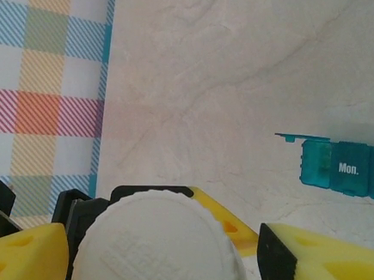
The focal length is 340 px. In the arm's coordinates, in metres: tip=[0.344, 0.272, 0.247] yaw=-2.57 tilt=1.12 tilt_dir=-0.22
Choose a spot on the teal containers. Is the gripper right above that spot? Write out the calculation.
Teal containers: pixel (364, 173)
Where the gripper would land: (162, 240)
Gap right in the image ≈ -0.043 m, ignoring height (the point only appears right of the landing spot because of the viewpoint)
Gap up in the image ≈ 0.025 m
Image right, in the arm's axes = (cos(yaw), sin(yaw)) = (cos(-2.57), sin(-2.57)) = (-0.841, -0.541)
Image up, in the arm's axes = (-sin(yaw), cos(yaw)) = (0.541, -0.841)
Move = gap right * image right + gap up * image up = -0.043 * (-0.841, -0.541) + 0.025 * (0.541, -0.841) = (0.050, 0.002) m
Target = tip + move = (0.344, 0.272) + (0.050, 0.002) = (0.394, 0.274) m
Distance to move = sqrt(0.050^2 + 0.002^2) = 0.050 m
Lined up (within 0.02 m)? 0.050 >= 0.02, so no
